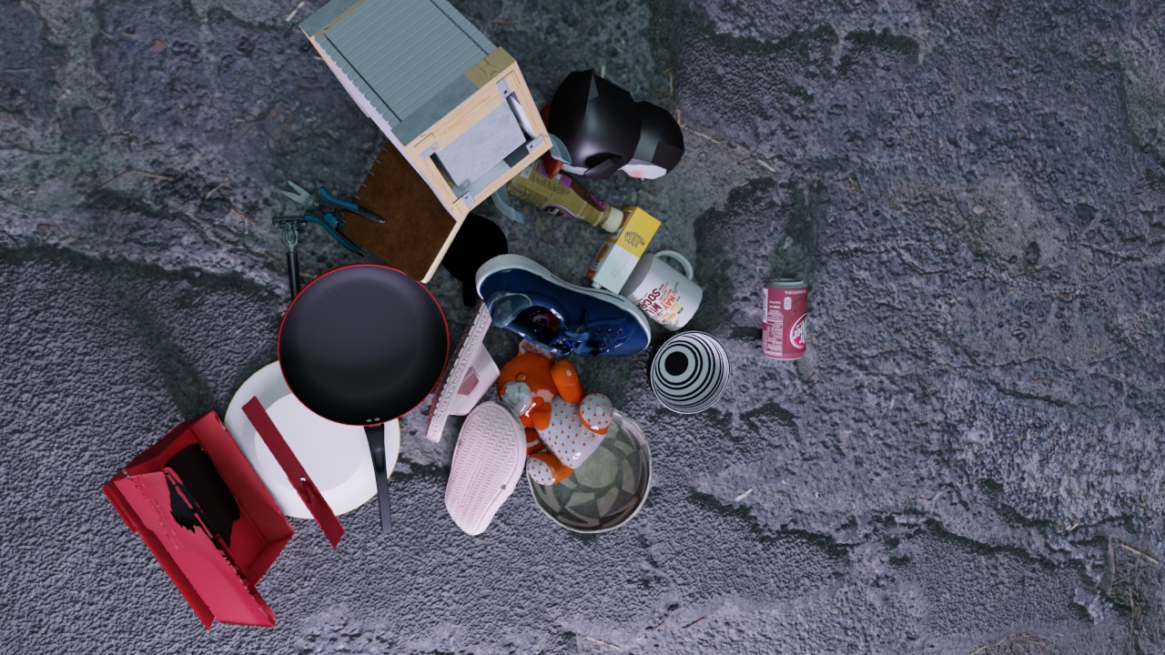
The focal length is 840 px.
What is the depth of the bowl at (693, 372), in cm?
120.7
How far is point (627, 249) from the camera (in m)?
1.137
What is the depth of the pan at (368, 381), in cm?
107.6
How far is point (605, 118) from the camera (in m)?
1.018
